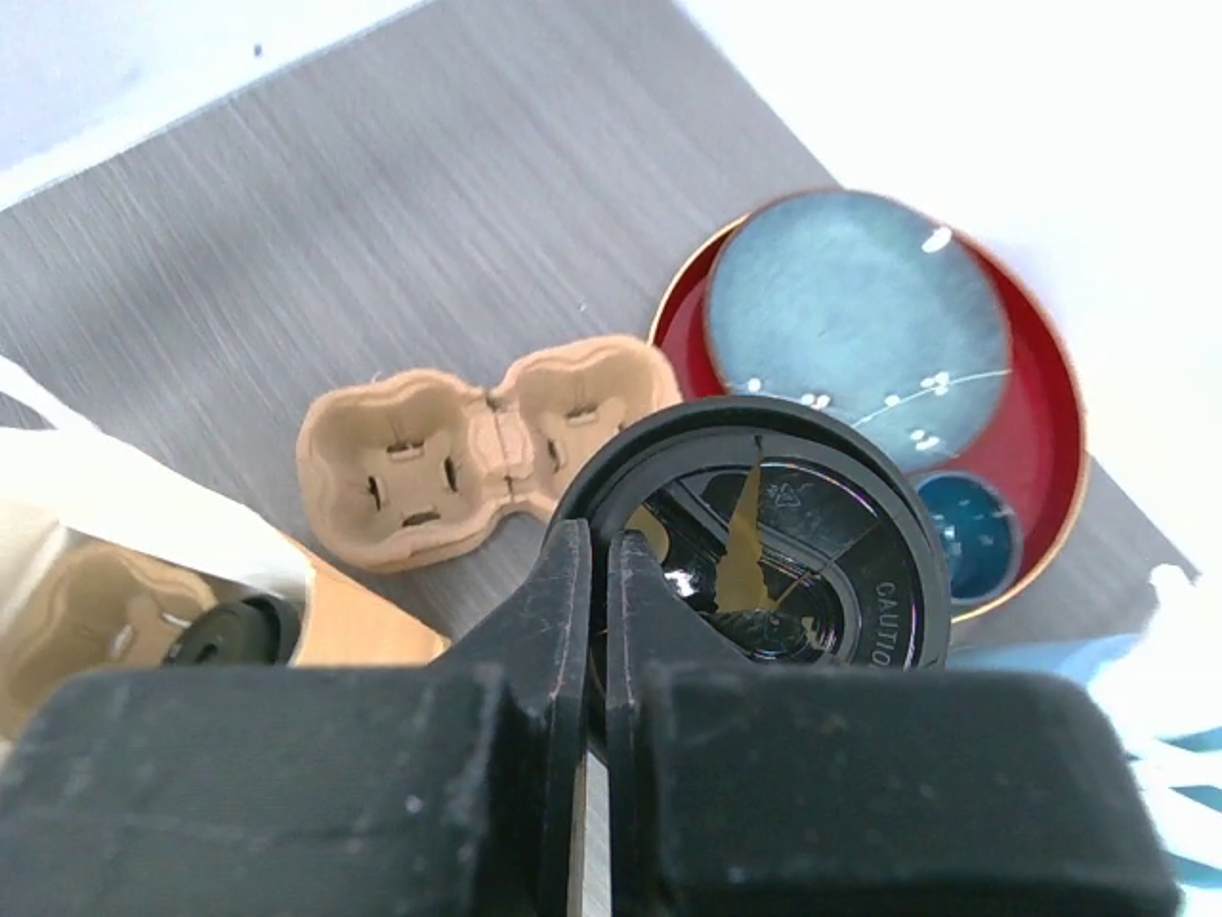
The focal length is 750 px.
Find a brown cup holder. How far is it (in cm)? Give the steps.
Location: (413, 459)
Edges: (304, 498), (680, 396)
Size in pixels = sqrt((680 - 304)^2 + (498 - 396)^2) = 390 px
True size ≈ 21.2 cm
Depth = focal length * true size / size in pixels = 750 * 21.2 / 390 = 40.8 cm
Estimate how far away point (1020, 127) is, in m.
0.47
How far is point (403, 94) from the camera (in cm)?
54.7
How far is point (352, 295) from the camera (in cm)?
49.7
